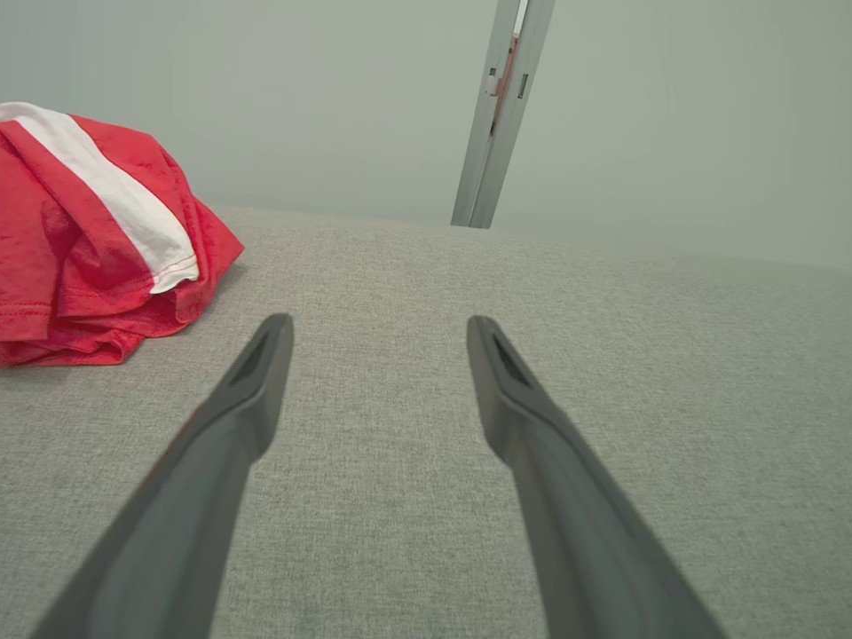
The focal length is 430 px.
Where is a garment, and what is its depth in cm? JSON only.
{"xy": [57, 258], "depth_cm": 23.5}
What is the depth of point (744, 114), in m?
0.684
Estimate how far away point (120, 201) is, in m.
0.249
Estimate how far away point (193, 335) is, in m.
0.272
